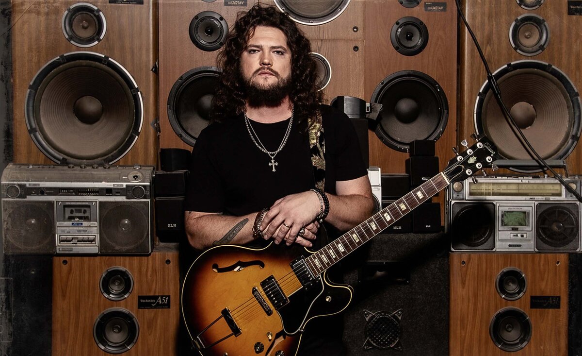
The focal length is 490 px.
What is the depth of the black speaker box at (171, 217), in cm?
216.8
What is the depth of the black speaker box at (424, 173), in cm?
222.7
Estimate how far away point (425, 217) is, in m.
2.191
